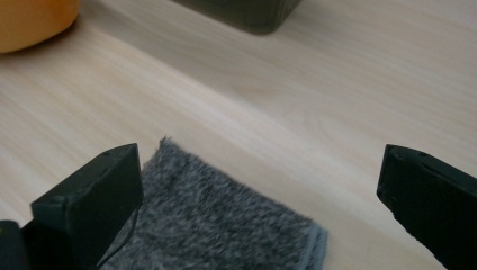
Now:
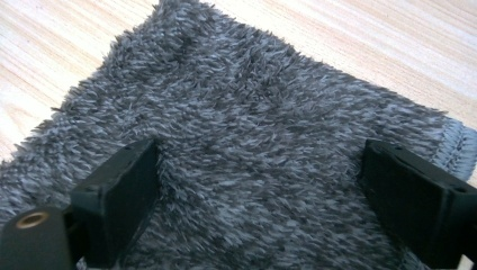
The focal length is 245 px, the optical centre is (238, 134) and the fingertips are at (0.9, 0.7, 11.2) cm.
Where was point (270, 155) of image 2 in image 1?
[215, 247]
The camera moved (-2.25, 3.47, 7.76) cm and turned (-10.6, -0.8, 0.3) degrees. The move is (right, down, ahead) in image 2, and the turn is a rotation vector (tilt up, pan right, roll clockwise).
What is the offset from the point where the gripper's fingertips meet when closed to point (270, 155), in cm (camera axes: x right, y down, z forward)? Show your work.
Same point in image 1: (215, 247)
Lens distortion: small
Without the rotation = (215, 247) rotated by (10.6, 0.8, -0.3) degrees = (220, 196)
Shift in x = 220 - 270 = -50 px
Pixels from centre = 220 - 238 = -18 px
Depth = (focal length * move right - pixels from centre * move ahead) / shift = (245 * (-2.25) - (-18) * 7.76) / (-50) = (-551.25 - (-139.68)) / (-50) = -411.57 / (-50) = 8.2 cm
Right of the camera = (x - centre x) * depth / focal length = (270 - 238) * 8.2 / 245 = 1.1 cm
Down from the camera = (y - centre y) * depth / focal length = (155 - 134) * 8.2 / 245 = 0.7 cm
From the fingertips = (right, down, depth) - fingertips = (1.1, 0.7, 8.2) - (0.9, 0.7, 11.2) = (0.2, 0.0, -3.0) cm
Is that point where the fingertips would close? maybe
